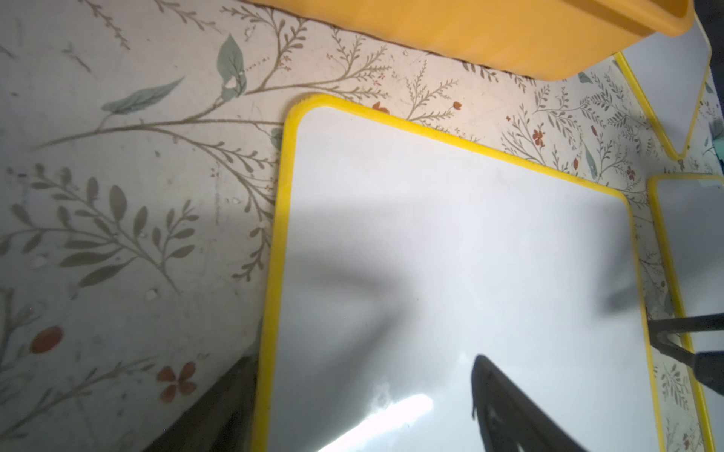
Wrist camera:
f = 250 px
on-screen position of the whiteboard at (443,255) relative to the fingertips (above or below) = Above.
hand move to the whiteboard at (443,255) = 4 cm to the right, 1 cm up, 5 cm forward.
